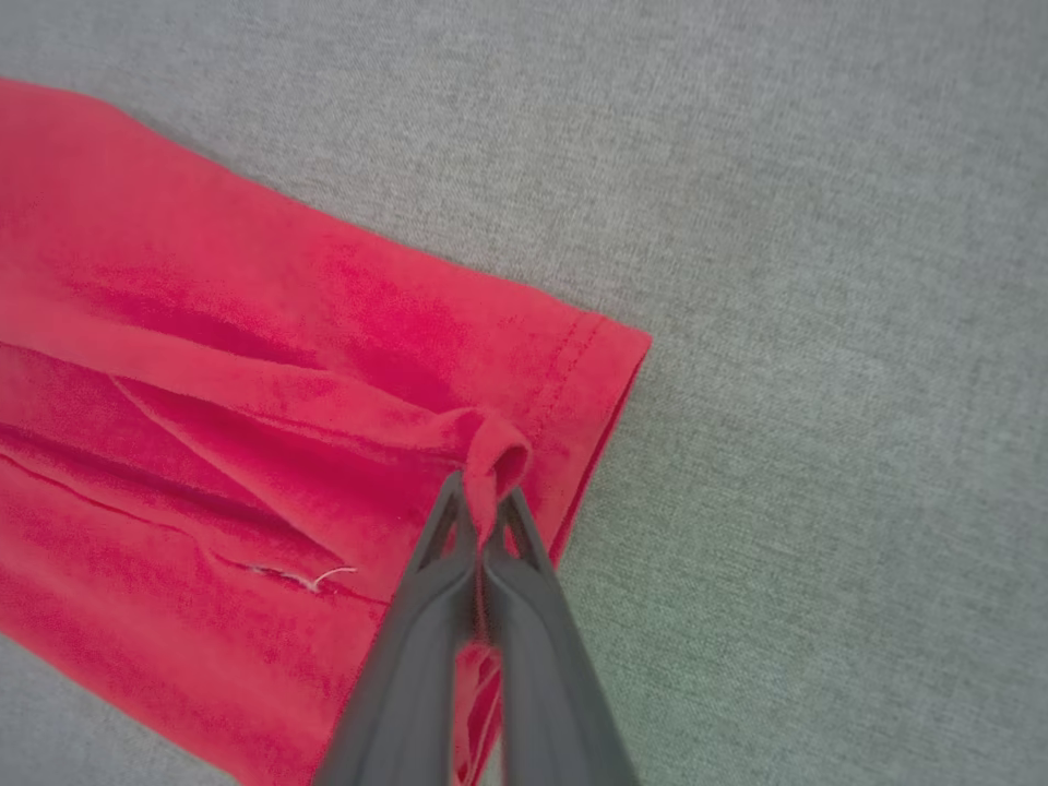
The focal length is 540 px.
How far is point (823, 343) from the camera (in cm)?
13.3
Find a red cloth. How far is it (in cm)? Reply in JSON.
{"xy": [103, 329], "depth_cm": 15.0}
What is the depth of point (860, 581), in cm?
12.7
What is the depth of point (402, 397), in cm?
13.9
